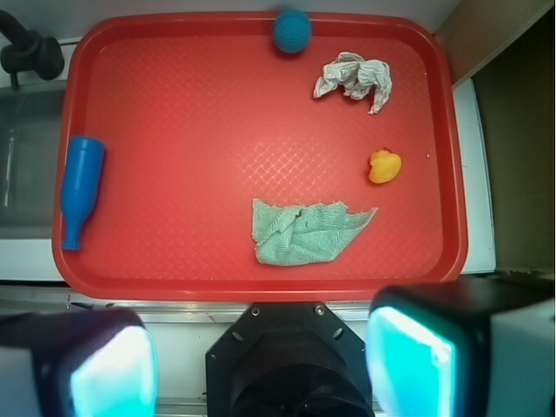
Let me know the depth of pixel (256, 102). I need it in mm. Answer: 296
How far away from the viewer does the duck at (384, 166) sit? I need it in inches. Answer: 10.7
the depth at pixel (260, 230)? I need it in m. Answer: 0.277
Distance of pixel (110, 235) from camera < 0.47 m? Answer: yep
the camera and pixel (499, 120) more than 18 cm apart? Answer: yep
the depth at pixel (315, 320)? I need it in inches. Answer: 10.2
